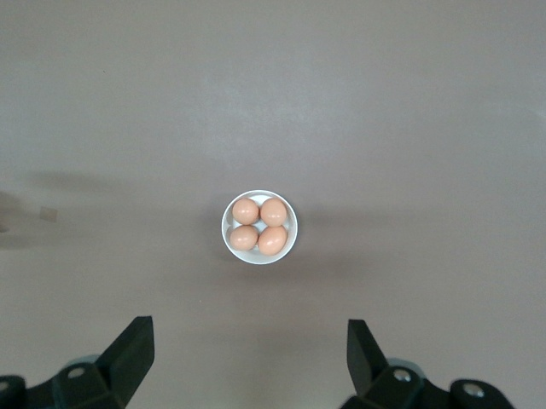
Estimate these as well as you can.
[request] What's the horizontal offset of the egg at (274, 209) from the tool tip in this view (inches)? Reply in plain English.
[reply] I need to move sideways to line up with the egg at (274, 209), and the move is 0.5 inches right.
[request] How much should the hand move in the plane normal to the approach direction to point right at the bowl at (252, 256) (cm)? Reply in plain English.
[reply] The in-plane displacement from the gripper axis to the bowl at (252, 256) amounts to 2.1 centimetres left and 6.3 centimetres down.
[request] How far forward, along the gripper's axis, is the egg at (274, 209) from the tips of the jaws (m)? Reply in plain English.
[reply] The approach-axis offset between the TCP and the egg at (274, 209) is 0.350 metres.
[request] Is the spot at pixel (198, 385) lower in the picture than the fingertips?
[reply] Yes.
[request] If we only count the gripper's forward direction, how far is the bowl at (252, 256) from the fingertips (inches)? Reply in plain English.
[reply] The approach depth from the fingertips to the bowl at (252, 256) is about 14.3 inches.
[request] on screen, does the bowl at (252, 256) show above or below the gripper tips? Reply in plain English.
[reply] The bowl at (252, 256) appears above the gripper tips in the photo.
